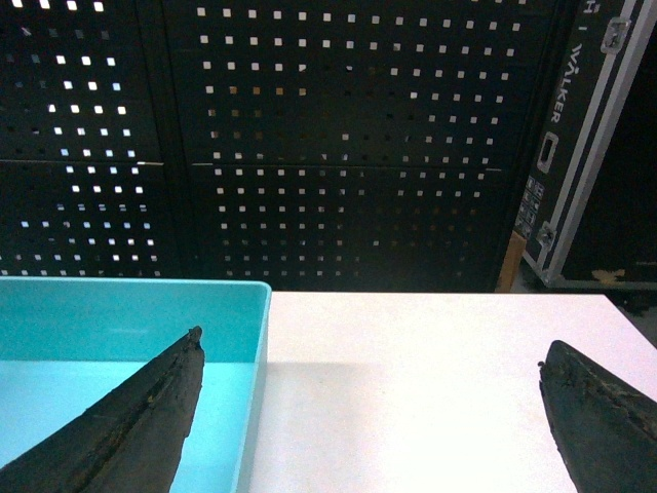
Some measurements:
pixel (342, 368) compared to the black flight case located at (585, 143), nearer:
pixel (342, 368)
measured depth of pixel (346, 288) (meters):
0.889
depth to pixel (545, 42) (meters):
0.658
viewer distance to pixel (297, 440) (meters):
0.383
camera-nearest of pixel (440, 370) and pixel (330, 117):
pixel (440, 370)
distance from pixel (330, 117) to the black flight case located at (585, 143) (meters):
1.073
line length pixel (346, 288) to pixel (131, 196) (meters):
0.456
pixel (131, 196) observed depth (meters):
0.753
